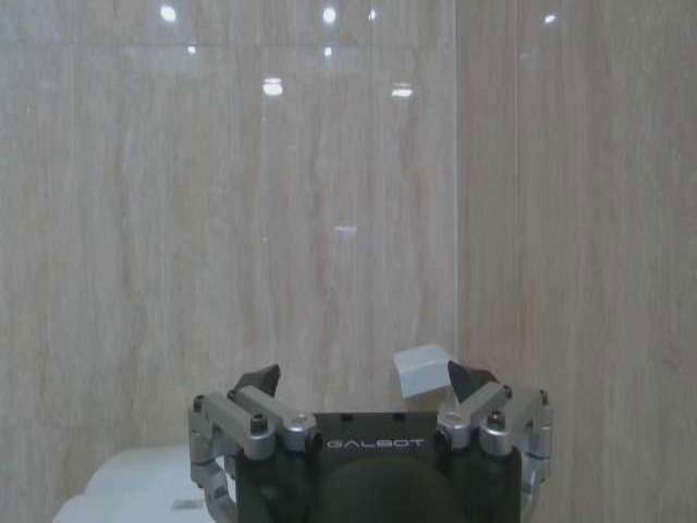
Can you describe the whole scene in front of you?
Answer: My open two-fingered gripper is at the bottom of the view, facing a glossy beige wall with a wood-like or stone-like grain. Bright spots of light reflect off the upper part of the wall. A small white boxy object shows behind one finger, and a smooth, rounded white object is at the lower left.
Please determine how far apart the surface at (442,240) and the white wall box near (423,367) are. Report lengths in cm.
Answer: Just about 23.6 centimeters.
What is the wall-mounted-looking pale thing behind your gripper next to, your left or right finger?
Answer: It is next to the tip of my right finger.
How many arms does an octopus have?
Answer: An octopus has eight arms.
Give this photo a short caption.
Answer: Open gripper facing a shiny wall
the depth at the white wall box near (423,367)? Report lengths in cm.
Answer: 63.3 centimeters or so.
